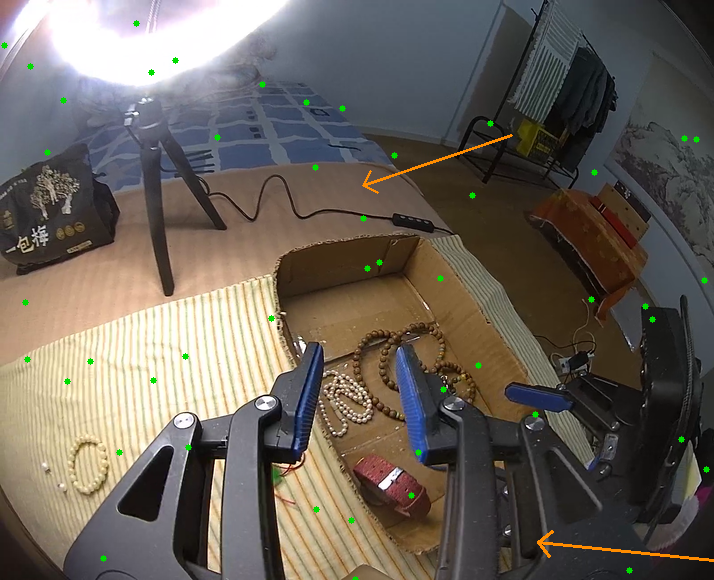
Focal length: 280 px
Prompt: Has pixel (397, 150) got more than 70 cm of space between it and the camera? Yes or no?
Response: Yes

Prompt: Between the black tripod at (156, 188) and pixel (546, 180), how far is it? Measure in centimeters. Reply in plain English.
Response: The distance separating pixel (546, 180) and the black tripod at (156, 188) is roughly 316.4 cm.

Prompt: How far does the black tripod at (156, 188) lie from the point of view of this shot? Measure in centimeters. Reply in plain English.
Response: The range from the camera to the black tripod at (156, 188) is 20.2 cm.

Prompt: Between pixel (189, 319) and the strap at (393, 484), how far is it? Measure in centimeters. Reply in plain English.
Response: Pixel (189, 319) lies at a distance from the strap at (393, 484) of about 23.0 cm.

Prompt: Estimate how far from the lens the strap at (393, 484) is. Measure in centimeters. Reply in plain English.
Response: Looking through the camera, the strap at (393, 484) is about 13.4 cm away.

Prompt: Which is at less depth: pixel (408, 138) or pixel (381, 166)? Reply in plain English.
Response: In the comparison between pixel (408, 138) and pixel (381, 166), the closer to the camera is pixel (381, 166).

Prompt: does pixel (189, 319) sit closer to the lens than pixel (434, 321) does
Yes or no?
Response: Yes

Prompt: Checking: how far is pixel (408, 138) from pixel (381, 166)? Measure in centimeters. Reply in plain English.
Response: Pixel (408, 138) and pixel (381, 166) are 146.1 cm apart.

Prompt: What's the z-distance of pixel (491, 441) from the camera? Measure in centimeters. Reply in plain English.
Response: From where the picture was taken, pixel (491, 441) is about 6.0 cm away.

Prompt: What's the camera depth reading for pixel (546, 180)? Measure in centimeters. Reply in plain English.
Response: The photo places pixel (546, 180) at a depth of 226.3 cm.

